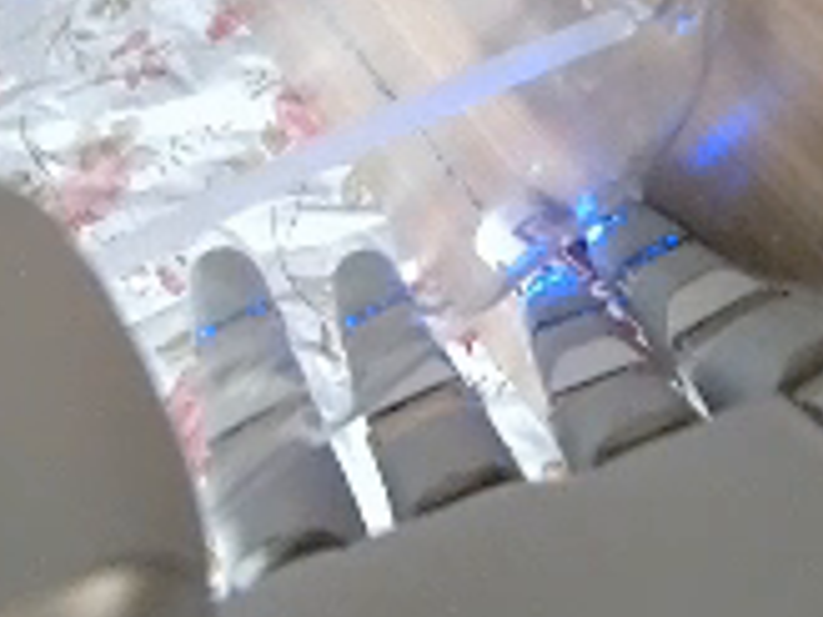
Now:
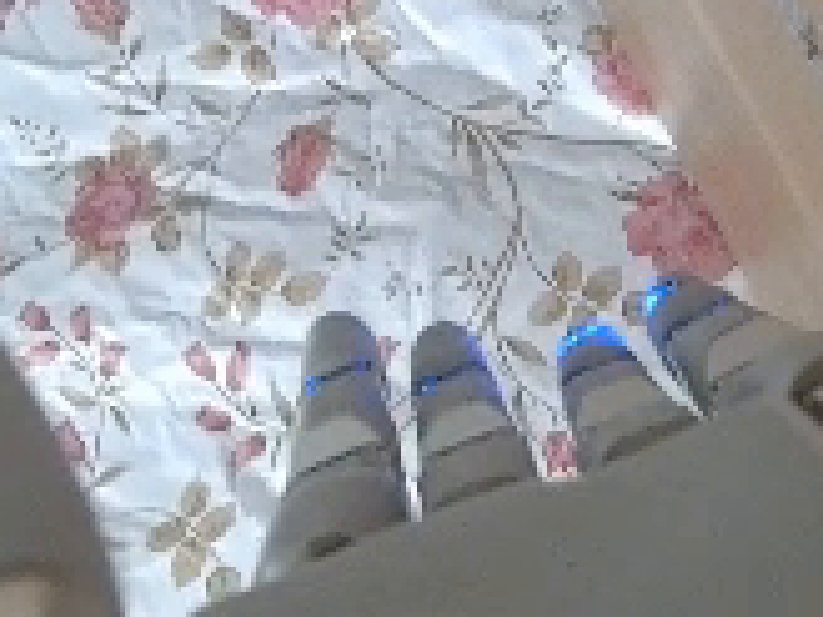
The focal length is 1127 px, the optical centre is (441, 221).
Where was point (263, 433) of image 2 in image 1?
out of view
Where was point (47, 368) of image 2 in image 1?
out of view
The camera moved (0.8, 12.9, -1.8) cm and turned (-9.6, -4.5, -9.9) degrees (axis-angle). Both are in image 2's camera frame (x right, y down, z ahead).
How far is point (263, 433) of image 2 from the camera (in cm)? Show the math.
In image 1: out of view, so can't triangulate
Depth by eye ≈ 58.0 cm
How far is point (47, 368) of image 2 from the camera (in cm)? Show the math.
In image 1: out of view, so can't triangulate
Depth by eye ≈ 61.3 cm
